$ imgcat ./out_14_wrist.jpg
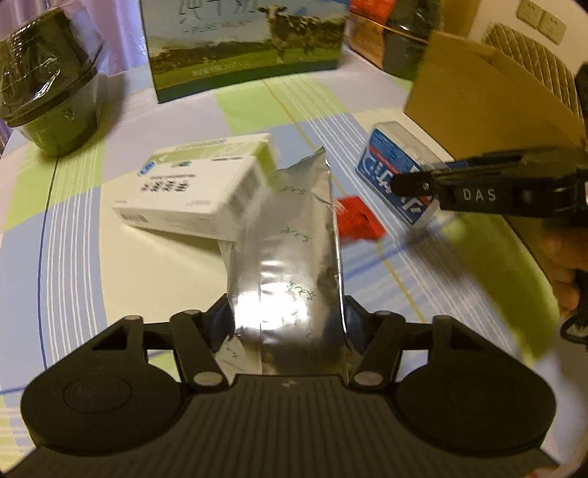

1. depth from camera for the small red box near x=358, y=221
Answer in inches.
7.8 in
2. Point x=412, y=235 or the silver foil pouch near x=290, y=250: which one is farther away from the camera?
point x=412, y=235
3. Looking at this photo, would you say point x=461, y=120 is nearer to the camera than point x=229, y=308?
no
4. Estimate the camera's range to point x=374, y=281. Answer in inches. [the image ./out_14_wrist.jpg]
7.7 in
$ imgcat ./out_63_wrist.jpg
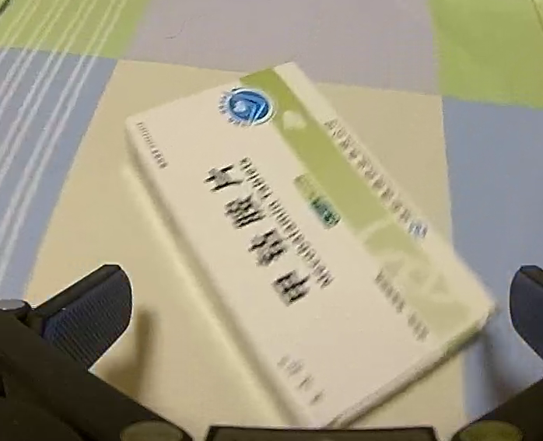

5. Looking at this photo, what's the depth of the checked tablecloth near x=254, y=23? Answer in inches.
10.3 in
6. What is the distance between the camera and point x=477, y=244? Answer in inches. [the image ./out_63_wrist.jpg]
8.2 in
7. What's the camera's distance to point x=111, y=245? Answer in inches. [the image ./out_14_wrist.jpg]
7.4 in
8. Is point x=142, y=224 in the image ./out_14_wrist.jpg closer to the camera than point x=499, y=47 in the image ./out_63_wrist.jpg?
yes
